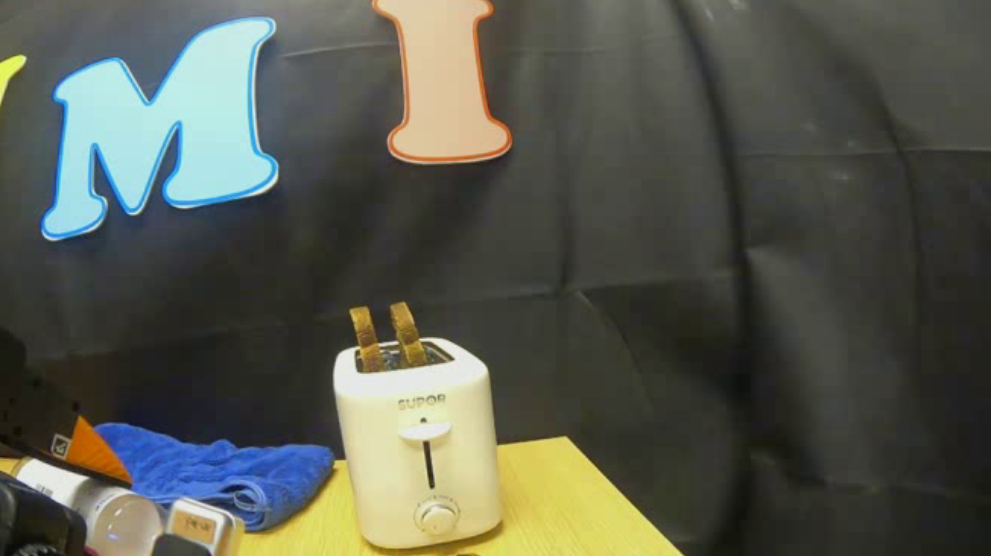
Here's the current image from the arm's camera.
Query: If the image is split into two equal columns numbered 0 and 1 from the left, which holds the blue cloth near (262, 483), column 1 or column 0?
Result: column 0
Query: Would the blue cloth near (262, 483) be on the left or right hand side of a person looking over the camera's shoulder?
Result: left
